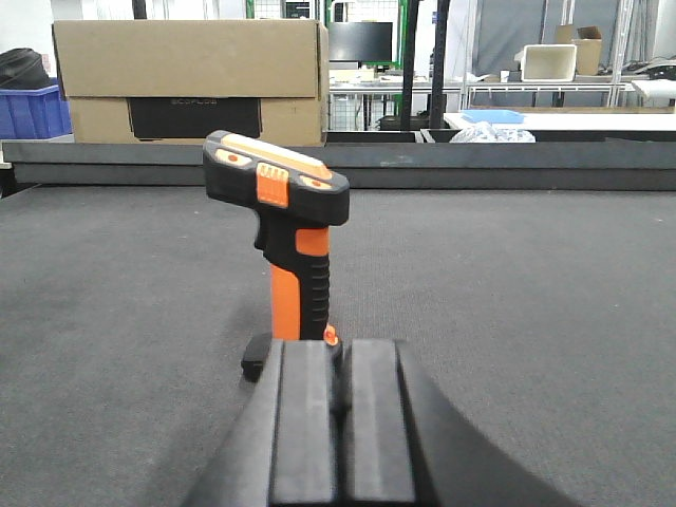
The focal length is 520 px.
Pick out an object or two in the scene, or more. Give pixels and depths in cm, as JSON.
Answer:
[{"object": "scanner gun", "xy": [290, 248], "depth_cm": 35.6}]

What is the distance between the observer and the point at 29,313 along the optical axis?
20.41 inches

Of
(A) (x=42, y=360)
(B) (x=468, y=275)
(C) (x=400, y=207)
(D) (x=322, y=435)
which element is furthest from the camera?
(C) (x=400, y=207)

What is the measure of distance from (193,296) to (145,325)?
0.225 feet

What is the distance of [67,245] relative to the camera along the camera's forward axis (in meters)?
0.703

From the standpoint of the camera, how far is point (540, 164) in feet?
3.111

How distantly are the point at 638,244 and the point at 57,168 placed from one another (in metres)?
0.968

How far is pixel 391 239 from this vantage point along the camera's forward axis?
72.2cm

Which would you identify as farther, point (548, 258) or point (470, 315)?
point (548, 258)

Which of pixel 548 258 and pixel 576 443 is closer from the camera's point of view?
pixel 576 443

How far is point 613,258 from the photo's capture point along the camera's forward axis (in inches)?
25.61

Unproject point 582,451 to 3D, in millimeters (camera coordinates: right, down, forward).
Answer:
(155, 136, 338)

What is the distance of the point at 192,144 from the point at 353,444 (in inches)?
38.04

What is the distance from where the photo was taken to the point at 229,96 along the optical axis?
37.22 inches

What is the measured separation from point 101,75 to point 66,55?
0.066 meters

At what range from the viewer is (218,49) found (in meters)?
0.919

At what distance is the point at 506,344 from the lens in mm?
460

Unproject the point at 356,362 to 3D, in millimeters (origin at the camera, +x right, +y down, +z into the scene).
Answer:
(3, 24, 100)
